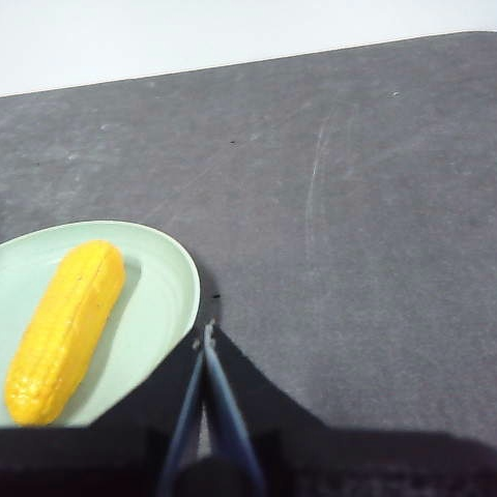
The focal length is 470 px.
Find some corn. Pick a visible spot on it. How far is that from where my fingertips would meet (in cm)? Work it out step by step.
Where the fingertips would meet: at (204, 337), depth ≈ 13.4 cm
Corn: at (62, 335), depth ≈ 25.3 cm
Ahead = object depth - fingertip depth = 25.3 - 13.4 = 11.9 cm
Right of the fingertips ≈ -7.7 cm
Down from the fingertips ≈ 2.2 cm
Straight-line distance = √(ahead² + right² + down²) = √(11.9² + (-7.7)² + 2.2²) = 14.3 cm
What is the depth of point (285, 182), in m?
0.42
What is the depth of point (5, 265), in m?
0.36
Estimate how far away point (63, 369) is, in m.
0.24
